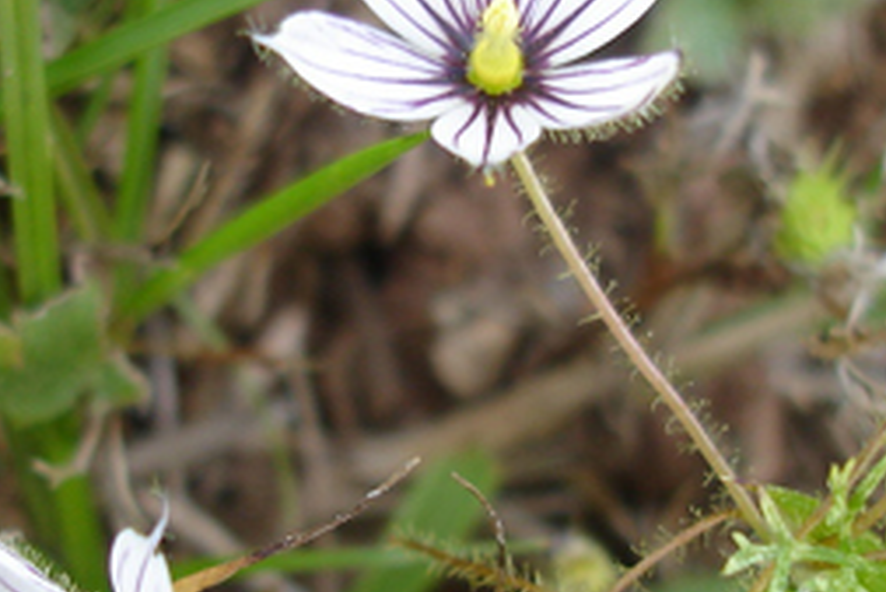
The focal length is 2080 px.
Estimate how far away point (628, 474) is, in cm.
16.0
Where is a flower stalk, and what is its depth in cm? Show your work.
Pixel: (635, 345)
Edges: (513, 159), (765, 534)
Span in pixels = sqrt((765 - 513)^2 + (534 - 159)^2) = 452 px
Actual span ≈ 2.3 cm
Depth = focal length * actual span / span in pixels = 2080 * 2.3 / 452 = 10.6 cm
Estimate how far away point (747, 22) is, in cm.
15.7
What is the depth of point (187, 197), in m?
0.150
